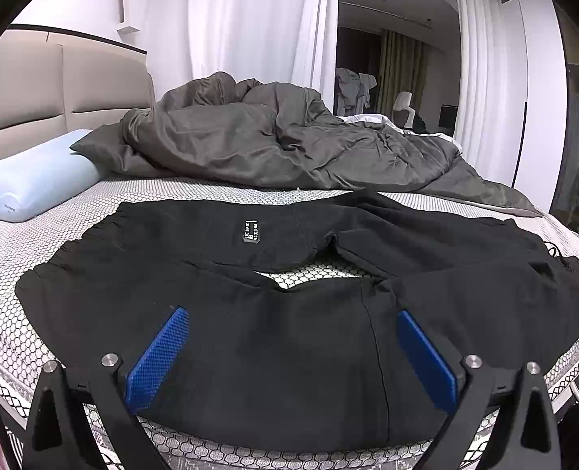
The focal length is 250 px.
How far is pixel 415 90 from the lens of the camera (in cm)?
351.9

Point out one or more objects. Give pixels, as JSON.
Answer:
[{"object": "pale blue pillow", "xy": [32, 180]}, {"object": "padded headboard", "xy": [57, 87]}, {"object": "crumpled dark grey duvet", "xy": [282, 143]}, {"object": "mattress", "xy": [24, 240]}, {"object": "small label", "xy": [251, 231]}]

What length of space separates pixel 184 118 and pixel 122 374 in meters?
0.681

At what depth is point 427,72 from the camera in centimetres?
328.5

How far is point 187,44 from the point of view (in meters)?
1.452

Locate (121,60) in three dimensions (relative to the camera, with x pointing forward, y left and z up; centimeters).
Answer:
(92.0, 96.3, 101.3)

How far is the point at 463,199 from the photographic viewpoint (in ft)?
1.817

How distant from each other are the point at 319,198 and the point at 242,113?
13.93 inches

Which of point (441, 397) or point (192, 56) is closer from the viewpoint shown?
point (441, 397)

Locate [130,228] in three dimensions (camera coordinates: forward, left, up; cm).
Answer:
(33.3, 24.7, 1.2)

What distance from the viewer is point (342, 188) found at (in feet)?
1.771

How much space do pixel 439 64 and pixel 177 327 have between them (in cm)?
510.3

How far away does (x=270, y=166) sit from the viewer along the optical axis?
545mm

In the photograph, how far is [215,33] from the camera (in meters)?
1.462

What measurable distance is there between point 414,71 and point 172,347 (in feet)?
16.551

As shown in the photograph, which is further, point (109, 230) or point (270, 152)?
point (270, 152)

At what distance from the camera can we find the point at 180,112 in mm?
597

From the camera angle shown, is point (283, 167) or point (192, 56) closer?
point (283, 167)
